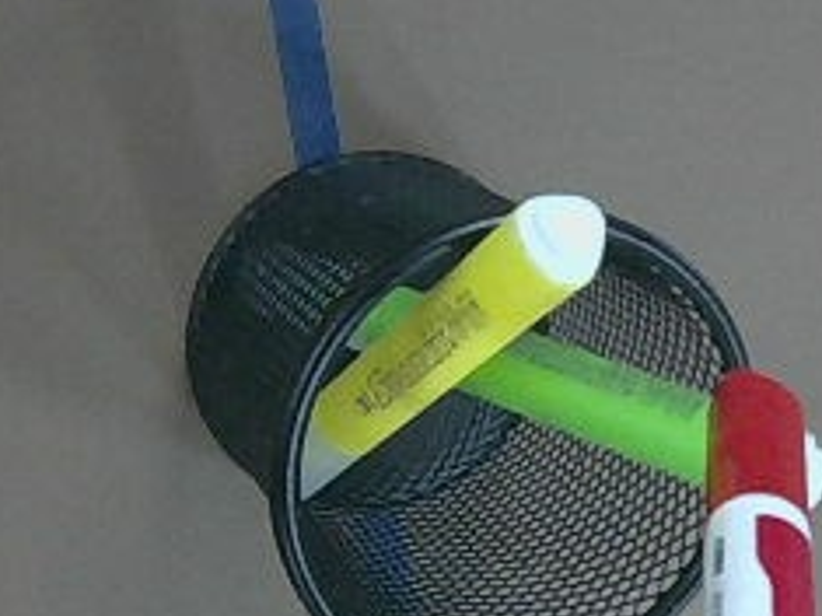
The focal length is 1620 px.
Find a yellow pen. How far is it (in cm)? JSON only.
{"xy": [533, 257], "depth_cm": 25.2}
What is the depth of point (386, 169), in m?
0.35
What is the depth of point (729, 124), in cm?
39.1
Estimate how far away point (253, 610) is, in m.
0.37
